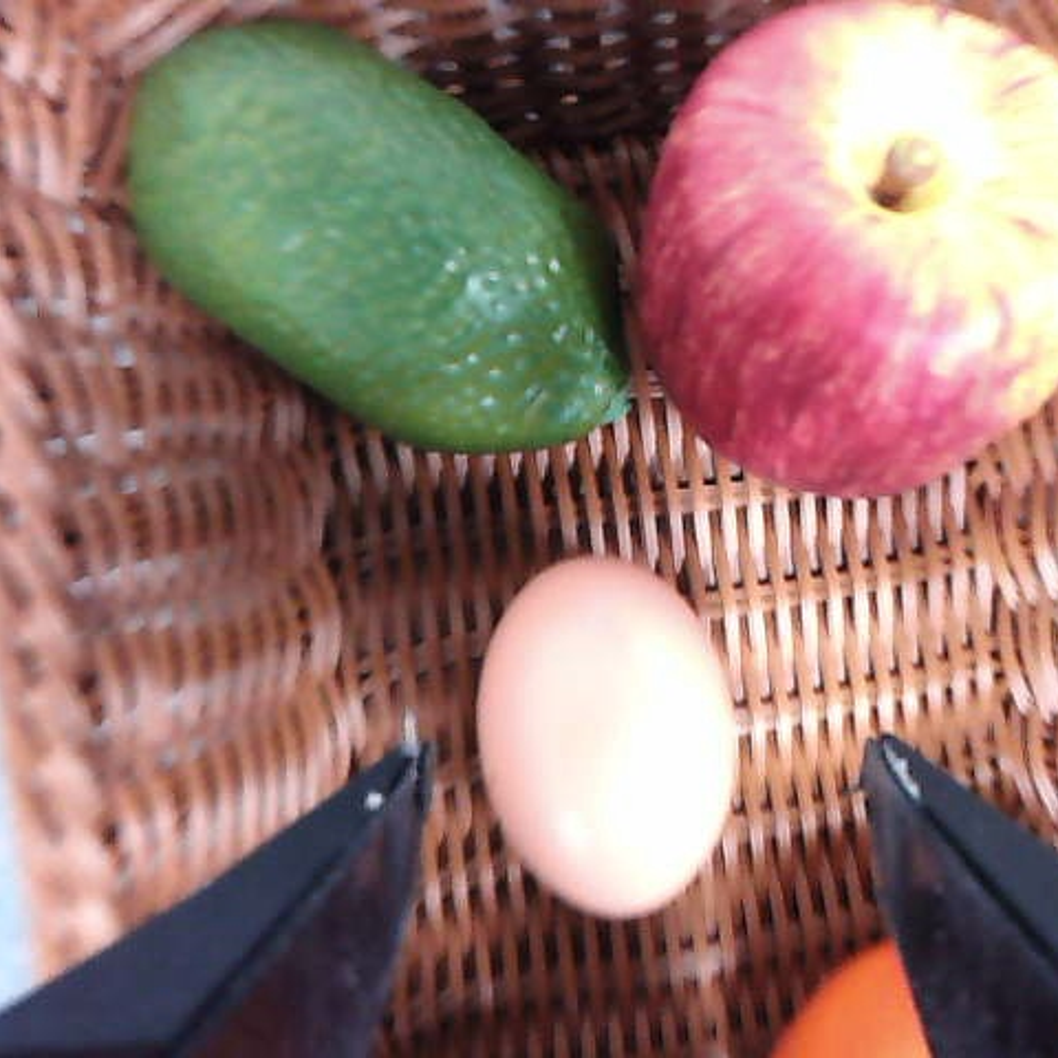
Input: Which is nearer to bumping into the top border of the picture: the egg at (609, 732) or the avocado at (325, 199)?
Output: the avocado
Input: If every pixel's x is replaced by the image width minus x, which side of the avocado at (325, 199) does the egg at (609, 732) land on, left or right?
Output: left
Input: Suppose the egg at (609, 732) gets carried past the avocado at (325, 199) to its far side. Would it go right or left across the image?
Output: left
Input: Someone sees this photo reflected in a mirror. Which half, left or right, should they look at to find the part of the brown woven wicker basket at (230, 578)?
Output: right
